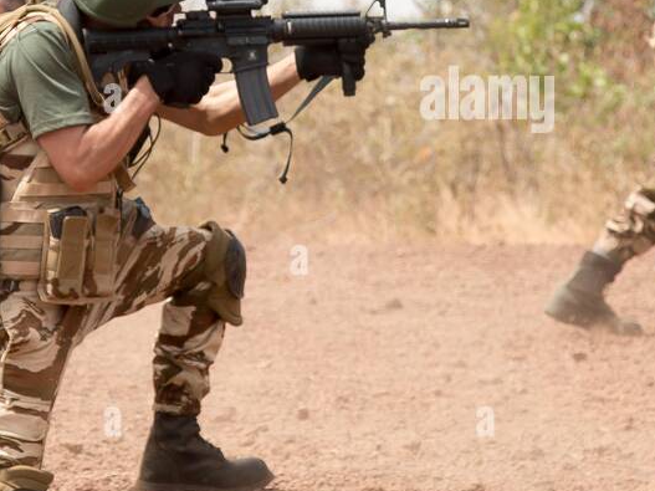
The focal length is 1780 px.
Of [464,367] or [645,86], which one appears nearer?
[464,367]

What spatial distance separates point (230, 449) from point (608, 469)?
1.16 m

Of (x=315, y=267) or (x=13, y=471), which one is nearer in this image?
(x=13, y=471)

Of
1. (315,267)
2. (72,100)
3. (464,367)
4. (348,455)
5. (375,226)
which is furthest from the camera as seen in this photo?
(375,226)

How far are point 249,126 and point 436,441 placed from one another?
1571 mm

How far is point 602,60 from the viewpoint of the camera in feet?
37.4

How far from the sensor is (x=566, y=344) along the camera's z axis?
6.84m

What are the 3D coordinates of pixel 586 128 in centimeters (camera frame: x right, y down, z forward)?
(158, -71, 1080)

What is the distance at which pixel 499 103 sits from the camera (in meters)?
10.7

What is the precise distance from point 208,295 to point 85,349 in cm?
256

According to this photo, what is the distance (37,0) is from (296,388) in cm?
237

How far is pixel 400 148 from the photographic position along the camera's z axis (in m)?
10.8

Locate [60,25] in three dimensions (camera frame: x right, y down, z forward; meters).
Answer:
(-0.61, -0.51, 4.16)

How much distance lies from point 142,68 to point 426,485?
1.50 metres

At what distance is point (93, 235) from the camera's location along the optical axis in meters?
4.26

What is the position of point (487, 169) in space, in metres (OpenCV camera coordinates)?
(0.98, -0.46, 10.85)

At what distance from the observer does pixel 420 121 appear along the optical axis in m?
10.8

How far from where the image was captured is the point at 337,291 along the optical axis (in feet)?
26.5

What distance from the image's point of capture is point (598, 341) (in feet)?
22.6

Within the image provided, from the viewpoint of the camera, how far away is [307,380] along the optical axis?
644 cm

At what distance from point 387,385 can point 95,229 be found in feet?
7.54

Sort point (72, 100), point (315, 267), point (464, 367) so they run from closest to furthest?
point (72, 100) → point (464, 367) → point (315, 267)
